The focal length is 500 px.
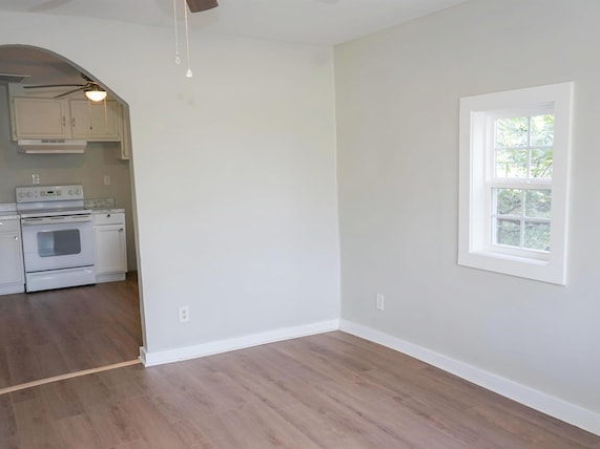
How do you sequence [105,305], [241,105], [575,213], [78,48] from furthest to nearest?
[105,305] → [241,105] → [78,48] → [575,213]

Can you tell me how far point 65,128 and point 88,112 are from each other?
0.36 m

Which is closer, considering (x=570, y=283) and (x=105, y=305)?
(x=570, y=283)

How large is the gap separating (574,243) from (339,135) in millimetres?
2140

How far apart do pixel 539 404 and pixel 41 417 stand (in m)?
2.92

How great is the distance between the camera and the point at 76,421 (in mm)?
2899

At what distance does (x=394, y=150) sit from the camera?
12.4ft

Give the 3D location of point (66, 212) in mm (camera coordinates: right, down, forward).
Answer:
(-2906, -151, 6215)

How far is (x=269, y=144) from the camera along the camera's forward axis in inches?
161

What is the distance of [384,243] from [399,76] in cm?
127

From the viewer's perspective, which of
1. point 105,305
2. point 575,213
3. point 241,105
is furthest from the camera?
point 105,305

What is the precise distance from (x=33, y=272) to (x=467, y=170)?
204 inches

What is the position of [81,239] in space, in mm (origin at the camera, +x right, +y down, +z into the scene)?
(-2746, 191, 6271)

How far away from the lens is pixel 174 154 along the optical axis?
3691 millimetres

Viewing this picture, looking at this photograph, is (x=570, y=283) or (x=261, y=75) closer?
(x=570, y=283)

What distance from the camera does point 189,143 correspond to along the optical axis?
3.74 m

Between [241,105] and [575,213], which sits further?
[241,105]

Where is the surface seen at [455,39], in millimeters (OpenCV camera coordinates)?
(998, -1191, 3239)

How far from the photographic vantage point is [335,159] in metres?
4.36

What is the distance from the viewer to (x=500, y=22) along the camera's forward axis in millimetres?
2948

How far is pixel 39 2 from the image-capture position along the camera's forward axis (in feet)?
9.56

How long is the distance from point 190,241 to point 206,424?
1.42 metres

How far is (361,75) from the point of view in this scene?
401cm
